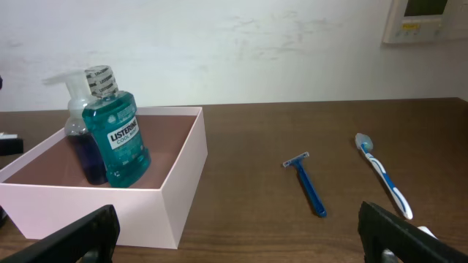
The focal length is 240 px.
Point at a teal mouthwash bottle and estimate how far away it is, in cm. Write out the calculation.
Pixel: (110, 117)
Endpoints: (91, 132), (136, 119)
Span in the image = √((136 - 91)² + (132 - 119)²) = 47 px
Actual span ≈ 6.0 cm
Distance from the camera = focal length · actual span / span in the image = 240 · 6.0 / 47 = 30.6 cm
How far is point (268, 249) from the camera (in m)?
0.262
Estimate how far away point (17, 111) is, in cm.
65.1
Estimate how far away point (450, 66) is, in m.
0.574
